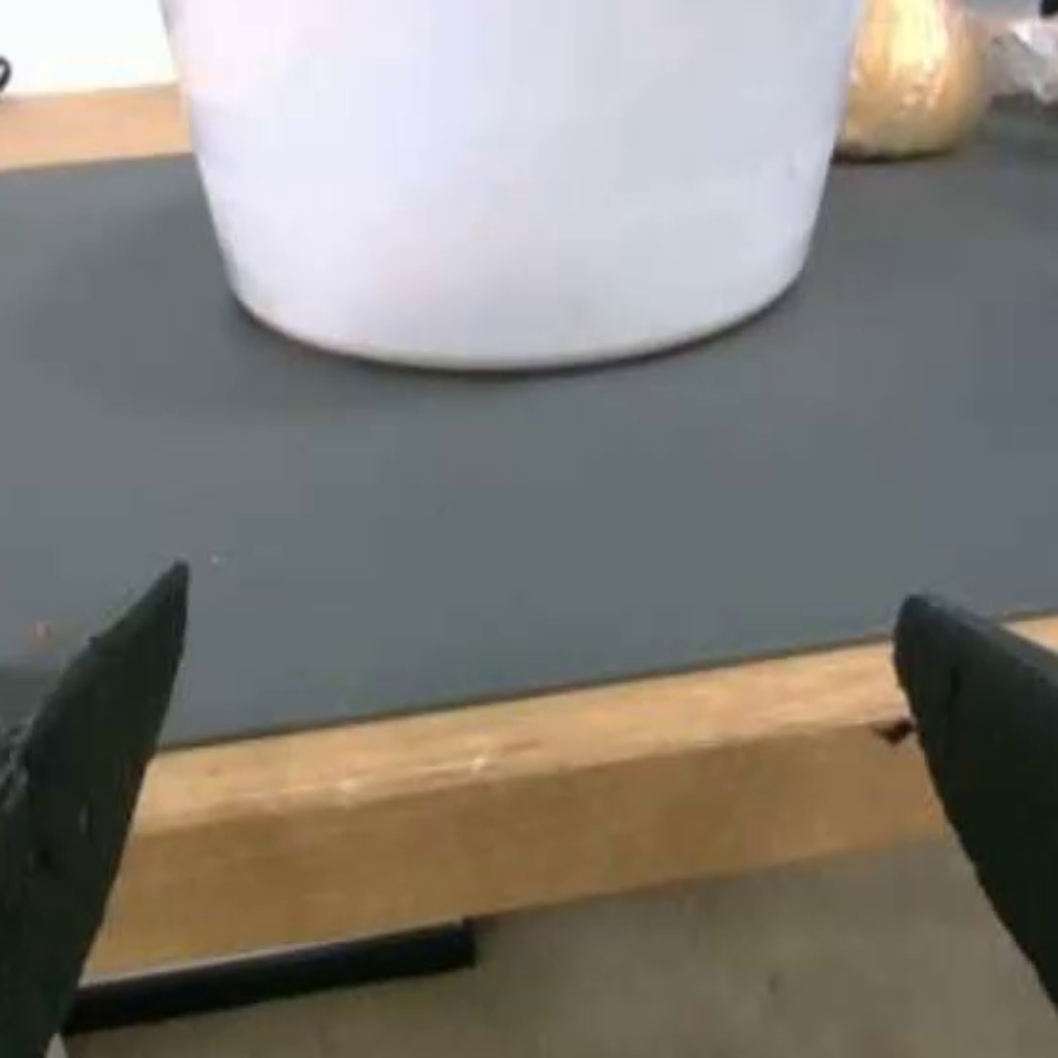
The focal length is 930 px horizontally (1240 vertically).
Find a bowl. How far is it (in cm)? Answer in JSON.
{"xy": [525, 145], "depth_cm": 21.1}
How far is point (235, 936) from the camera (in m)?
0.158
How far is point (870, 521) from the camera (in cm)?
18.7
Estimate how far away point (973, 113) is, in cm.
39.3
